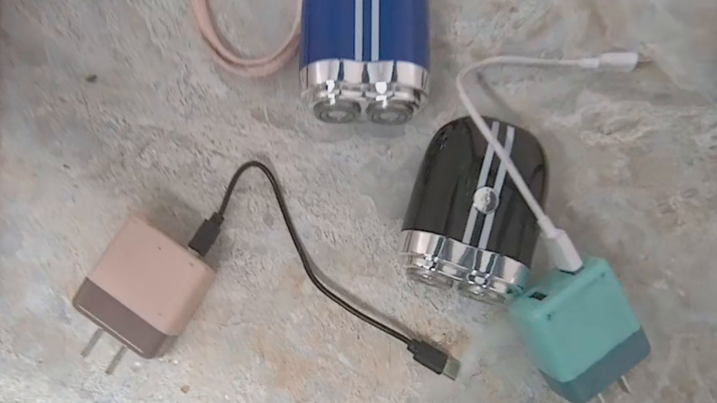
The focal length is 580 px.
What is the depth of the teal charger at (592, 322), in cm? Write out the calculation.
Physical size ≈ 4.5 cm
Opposite edges: (530, 357), (628, 303)
Apparent size = √((628 - 530)² + (357 - 303)²) = 112 px
Depth = focal length · physical size / apparent size = 580 · 4.5 / 112 = 23.3 cm
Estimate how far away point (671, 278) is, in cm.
27.2
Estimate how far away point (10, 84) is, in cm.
27.2
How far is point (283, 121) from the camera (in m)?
0.274
